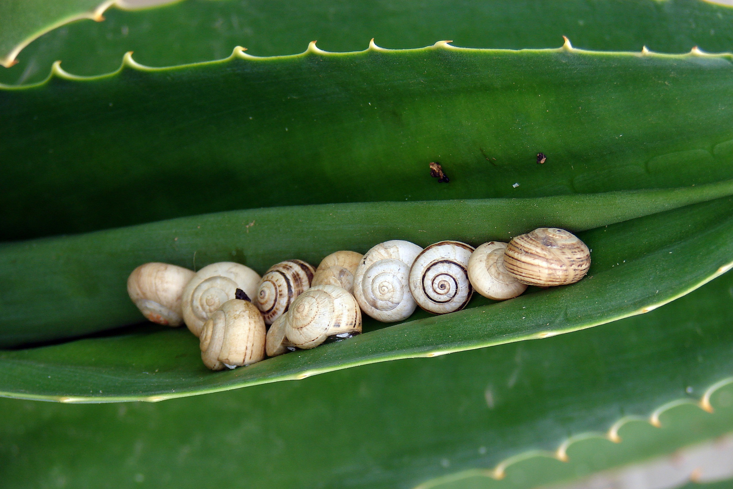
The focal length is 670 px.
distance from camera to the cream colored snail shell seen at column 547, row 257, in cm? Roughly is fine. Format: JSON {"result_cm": 13}
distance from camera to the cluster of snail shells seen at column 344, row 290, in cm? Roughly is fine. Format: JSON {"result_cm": 15}
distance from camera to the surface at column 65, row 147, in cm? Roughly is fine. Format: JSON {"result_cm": 18}
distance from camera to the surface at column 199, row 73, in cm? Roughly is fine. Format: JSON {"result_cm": 16}
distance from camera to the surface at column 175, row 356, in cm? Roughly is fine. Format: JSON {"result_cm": 17}
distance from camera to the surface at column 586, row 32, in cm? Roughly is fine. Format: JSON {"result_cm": 17}
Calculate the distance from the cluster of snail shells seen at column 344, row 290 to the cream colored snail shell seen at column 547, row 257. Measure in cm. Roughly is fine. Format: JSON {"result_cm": 5}
